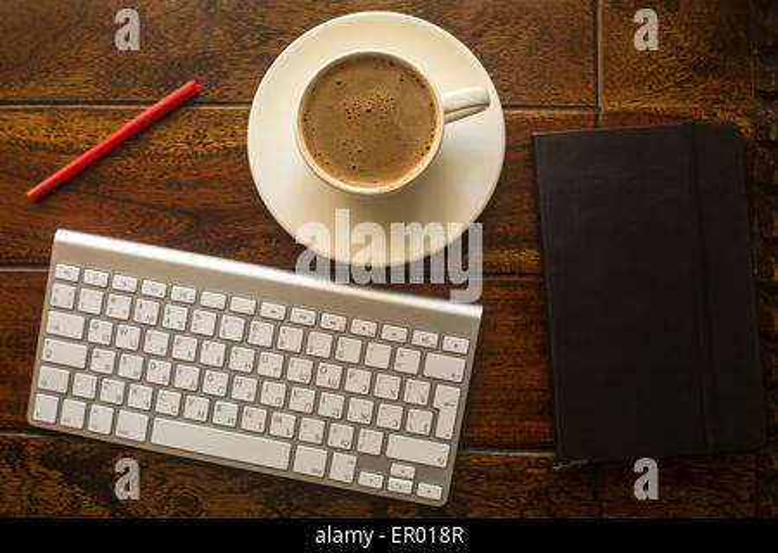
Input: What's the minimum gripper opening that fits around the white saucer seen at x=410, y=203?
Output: about 6.4 inches
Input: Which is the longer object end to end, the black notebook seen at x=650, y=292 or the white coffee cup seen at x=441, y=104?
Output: the black notebook
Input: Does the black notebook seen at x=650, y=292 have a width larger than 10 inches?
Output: no
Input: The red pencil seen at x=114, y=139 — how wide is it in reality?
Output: about 0.3 inches
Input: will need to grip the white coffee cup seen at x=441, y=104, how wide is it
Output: about 3.2 inches
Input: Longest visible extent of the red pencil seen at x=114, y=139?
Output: about 5.3 inches
